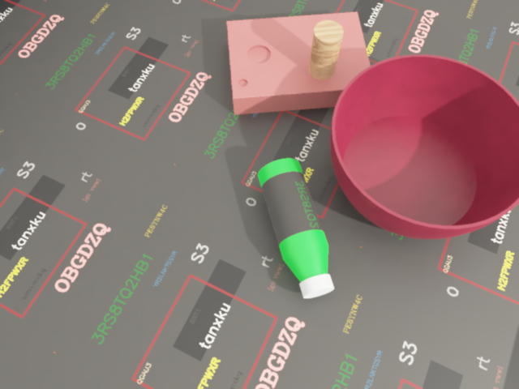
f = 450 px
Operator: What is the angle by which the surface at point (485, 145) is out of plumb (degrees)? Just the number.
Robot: 22
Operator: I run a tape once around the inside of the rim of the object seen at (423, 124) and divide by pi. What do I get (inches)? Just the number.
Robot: 7.3
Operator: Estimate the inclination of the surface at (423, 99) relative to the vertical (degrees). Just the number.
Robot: 21
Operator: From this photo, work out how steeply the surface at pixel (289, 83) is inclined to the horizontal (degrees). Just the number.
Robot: 0
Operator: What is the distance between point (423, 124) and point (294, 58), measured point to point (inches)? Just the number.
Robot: 6.6
